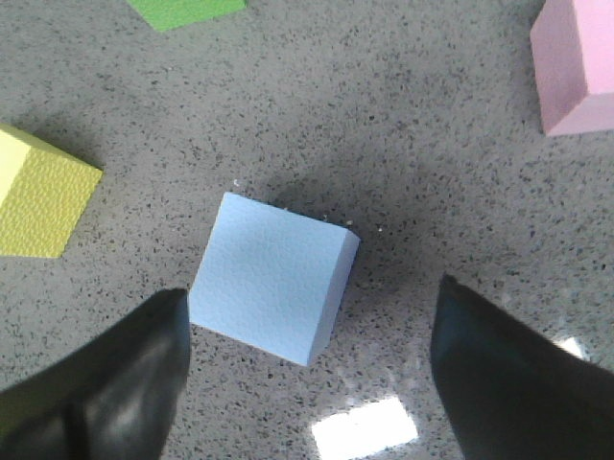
Going by depth from the camera, is point (42, 265) the nearer one relative to point (20, 388)? (yes/no)
=> No
Give me the range from the camera to point (369, 356). Reply in plain English.
=> Roughly 9.8 inches.
So how far away from us is point (556, 224) in this picture? Reply in plain English.
=> It's roughly 9.5 inches from the lens.
What distance separates point (20, 388) from point (556, 224)? Reply in plain English.
=> Straight line: 9.5 inches.
